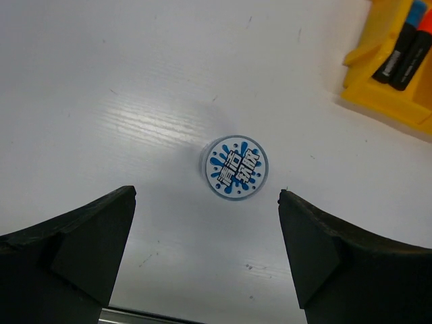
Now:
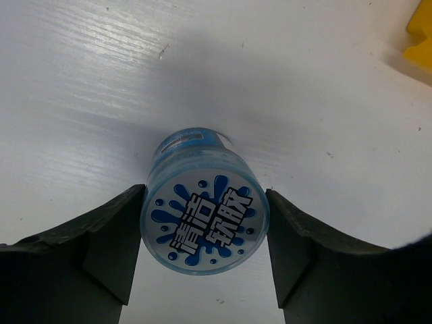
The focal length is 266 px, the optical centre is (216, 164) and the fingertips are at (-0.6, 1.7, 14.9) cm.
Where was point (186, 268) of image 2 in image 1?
[224, 195]
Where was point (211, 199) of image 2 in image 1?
[239, 154]
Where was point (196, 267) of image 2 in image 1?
[229, 195]
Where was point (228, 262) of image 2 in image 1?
[246, 194]
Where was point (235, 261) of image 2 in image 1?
[250, 193]
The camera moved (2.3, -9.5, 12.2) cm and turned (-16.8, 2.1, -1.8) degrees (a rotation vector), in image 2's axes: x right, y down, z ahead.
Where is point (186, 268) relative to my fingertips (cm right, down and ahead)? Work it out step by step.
Match in image 1: (224, 195)
Lens distortion: small
With the camera's turn undone = (224, 195) rotated by (16.8, -2.1, 1.8) degrees = (214, 116)
Disparity in y = 116 - 268 = -152 px
Pixels from centre = 116 - 164 = -48 px
Depth = (focal length * move down - pixels from centre * move ahead) / disparity = (266 * (-9.5) - (-48) * 12.2) / (-152) = (-2527 - (-585.6)) / (-152) = -1941.4 / (-152) = 12.8 cm
Right of the camera = (x - centre x) * depth / focal length = (186 - 216) * 12.8 / 266 = -1.4 cm
Down from the camera = (y - centre y) * depth / focal length = (268 - 164) * 12.8 / 266 = 5.0 cm
Offset = (right, down, depth) - fingertips = (-1.4, 5.0, 12.8) - (-0.6, 1.7, 14.9) = (-0.8, 3.3, -2.1) cm
Is that point where the fingertips would close? maybe
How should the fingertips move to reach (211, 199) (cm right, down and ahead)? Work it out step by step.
Match in image 1: (239, 154)
Lens distortion: small
With the camera's turn undone = (239, 154) rotated by (16.8, -2.1, 1.8) degrees = (232, 73)
Disparity in y = 73 - 199 = -126 px
Pixels from centre = 73 - 164 = -91 px
Depth = (focal length * move down - pixels from centre * move ahead) / disparity = (266 * (-9.5) - (-91) * 12.2) / (-126) = (-2527 - (-1110.2)) / (-126) = -1416.8 / (-126) = 11.2 cm
Right of the camera = (x - centre x) * depth / focal length = (211 - 216) * 11.2 / 266 = -0.2 cm
Down from the camera = (y - centre y) * depth / focal length = (199 - 164) * 11.2 / 266 = 1.5 cm
Offset = (right, down, depth) - fingertips = (-0.2, 1.5, 11.2) - (-0.6, 1.7, 14.9) = (0.4, -0.2, -3.7) cm
Is that point where the fingertips would close? no
